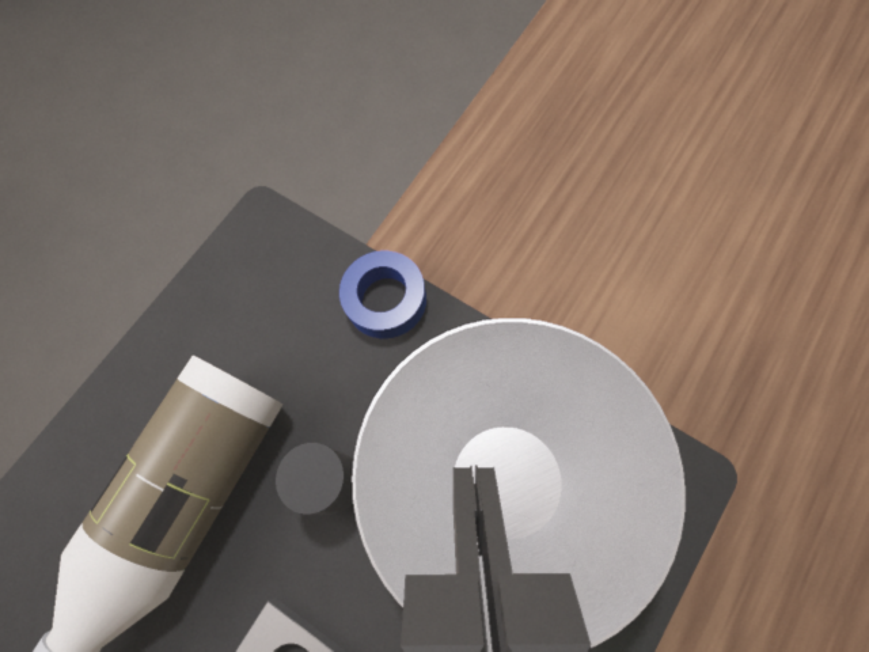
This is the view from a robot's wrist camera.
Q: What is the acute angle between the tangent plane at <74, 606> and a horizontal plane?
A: roughly 26 deg
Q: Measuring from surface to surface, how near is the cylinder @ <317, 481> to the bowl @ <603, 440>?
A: roughly 0.8 in
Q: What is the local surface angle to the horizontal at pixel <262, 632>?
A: roughly 0 deg
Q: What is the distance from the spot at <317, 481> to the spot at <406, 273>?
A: roughly 5.4 in
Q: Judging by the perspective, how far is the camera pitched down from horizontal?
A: roughly 70 deg
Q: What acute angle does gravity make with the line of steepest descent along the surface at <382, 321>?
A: roughly 89 deg
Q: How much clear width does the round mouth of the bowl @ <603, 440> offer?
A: roughly 5.8 in
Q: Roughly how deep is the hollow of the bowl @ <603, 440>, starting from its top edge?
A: roughly 2.8 in
